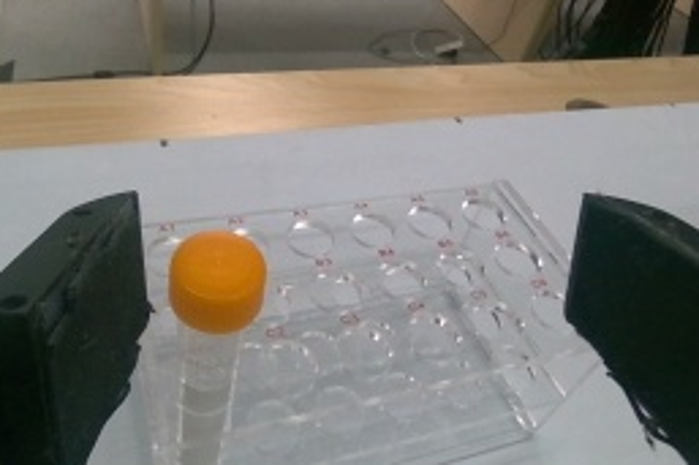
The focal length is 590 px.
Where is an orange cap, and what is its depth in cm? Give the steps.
Location: (218, 259)
Endpoints: (217, 232), (217, 333)
Size in pixels = 333 - 232 = 101 px
Real size ≈ 2.2 cm
Distance from the camera = focal length * real size / size in pixels = 590 * 2.2 / 101 = 12.9 cm
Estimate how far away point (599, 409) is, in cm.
25.6
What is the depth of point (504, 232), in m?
0.222
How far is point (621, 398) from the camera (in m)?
0.261
